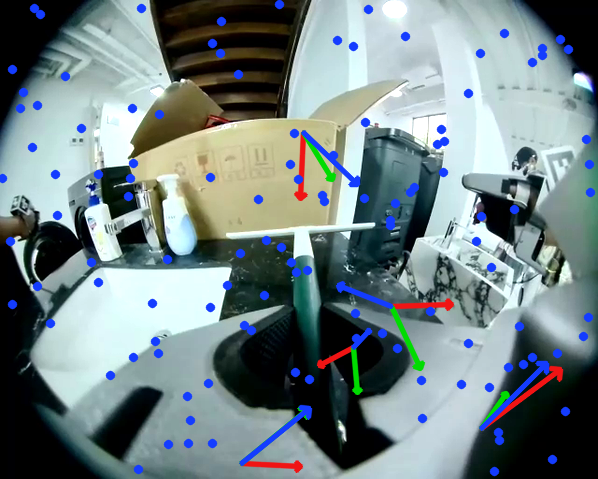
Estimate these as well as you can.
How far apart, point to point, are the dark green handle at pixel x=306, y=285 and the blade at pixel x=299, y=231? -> Approximately 7.4cm
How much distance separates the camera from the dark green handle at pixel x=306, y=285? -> Approximately 11.4cm
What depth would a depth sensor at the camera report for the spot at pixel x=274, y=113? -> Approximately 151.0cm
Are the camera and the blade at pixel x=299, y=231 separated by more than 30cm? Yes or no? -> No
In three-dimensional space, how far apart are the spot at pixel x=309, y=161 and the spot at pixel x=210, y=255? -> Approximately 29.2cm
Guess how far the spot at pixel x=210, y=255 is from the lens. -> Approximately 26.8cm
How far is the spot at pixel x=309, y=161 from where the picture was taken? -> Approximately 28.1cm
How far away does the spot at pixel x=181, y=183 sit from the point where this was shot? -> Approximately 24.3cm
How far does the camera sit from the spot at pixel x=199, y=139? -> Approximately 20.6cm
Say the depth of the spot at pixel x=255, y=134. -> Approximately 22.8cm
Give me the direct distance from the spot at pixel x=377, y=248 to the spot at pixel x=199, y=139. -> Approximately 101.6cm
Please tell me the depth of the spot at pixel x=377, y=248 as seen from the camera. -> Approximately 89.0cm
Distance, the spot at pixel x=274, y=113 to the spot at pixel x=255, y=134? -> Approximately 196.5cm
